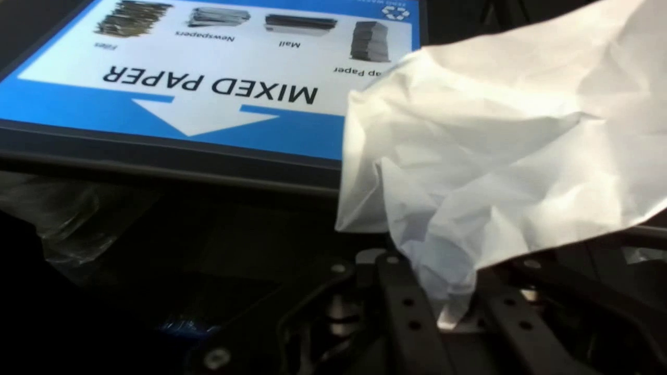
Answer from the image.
1. Tell me the distance from the viewpoint to the surface at (132, 28). Give it in centimeters. Number only.
29.7
2. What's the distance to the surface at (312, 200) from the camera position (centimeters)? Number only.
21.5
3. Where along the depth axis is the surface at (118, 160), counting from the camera (centimeters)? Number only.
21.6
4. The surface at (109, 85) closer than 36 centimetres to the lens?
Yes.
5. What's the distance to the surface at (210, 242) from the camera position (centimeters)? Number only.
59.8
6. Give me the range from the camera to the surface at (508, 316). Give it in centimeters. Number only.
9.1
